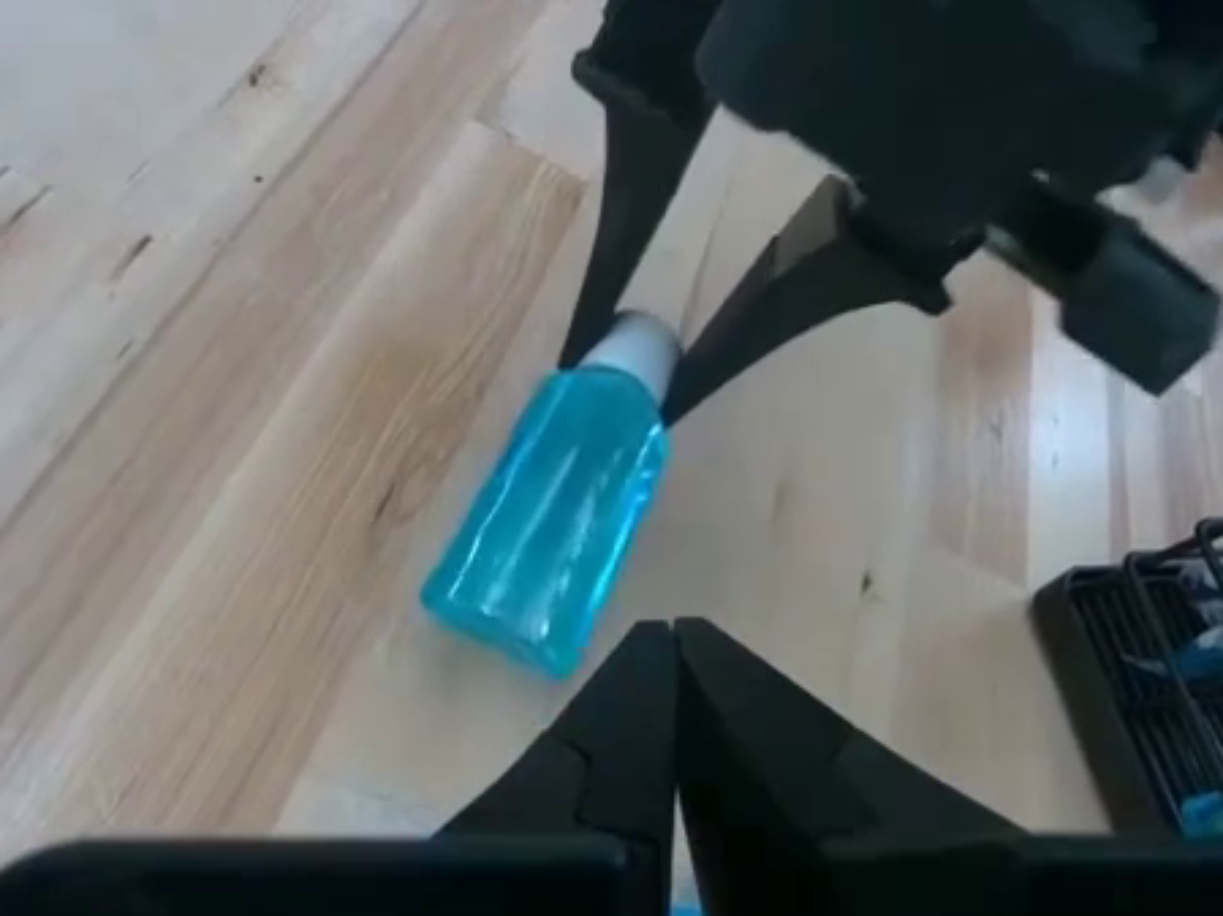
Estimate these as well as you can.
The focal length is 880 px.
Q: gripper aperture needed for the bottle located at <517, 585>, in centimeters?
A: Probably around 3.4 cm.
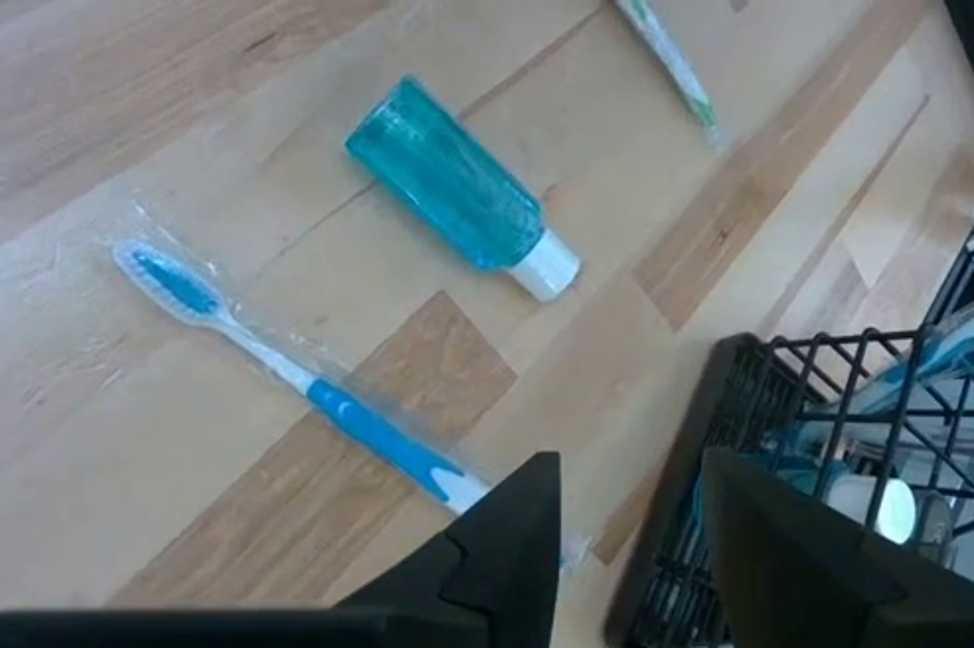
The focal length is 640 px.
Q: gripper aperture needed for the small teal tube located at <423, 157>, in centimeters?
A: Probably around 3.3 cm.
